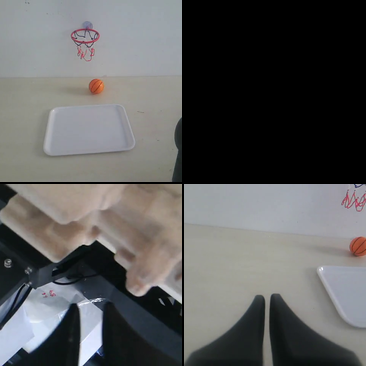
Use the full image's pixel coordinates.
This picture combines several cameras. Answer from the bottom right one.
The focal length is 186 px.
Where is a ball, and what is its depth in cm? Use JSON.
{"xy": [360, 246], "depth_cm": 57.6}
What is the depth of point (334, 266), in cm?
52.0
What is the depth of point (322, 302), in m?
0.402
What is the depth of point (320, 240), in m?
0.695
